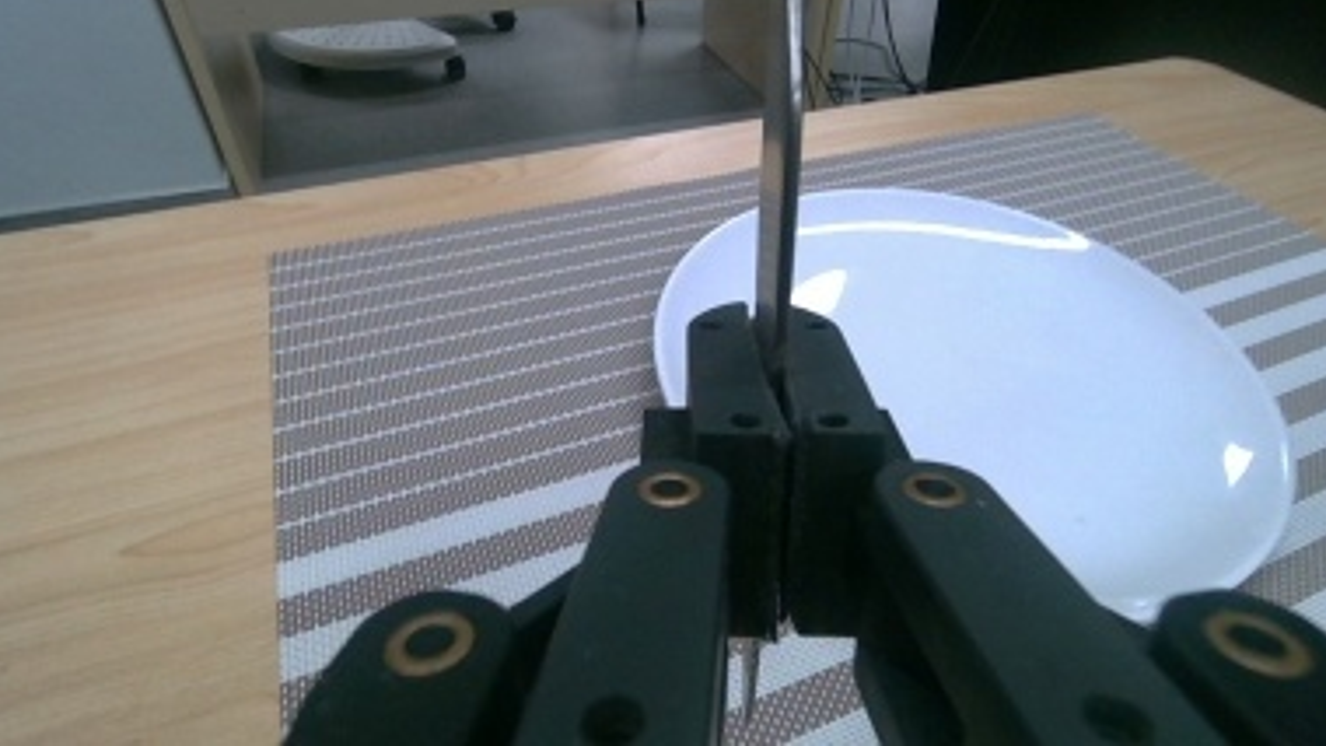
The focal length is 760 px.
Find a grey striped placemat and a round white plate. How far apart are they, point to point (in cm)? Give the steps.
Grey striped placemat: at (463, 383), depth ~ 25.5 cm
Round white plate: at (1061, 383), depth ~ 26.3 cm
Gap across the image ~ 20.5 cm
Depth gap = 26.3 - 25.5 = 0.8 cm
Straight-line distance = sqrt(gap across the image**2 + depth gap**2) = sqrt(20.5**2 + 0.8**2) = 20.5 cm
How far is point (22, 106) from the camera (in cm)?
111.4
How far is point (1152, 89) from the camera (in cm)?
48.4
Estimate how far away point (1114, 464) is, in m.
0.24
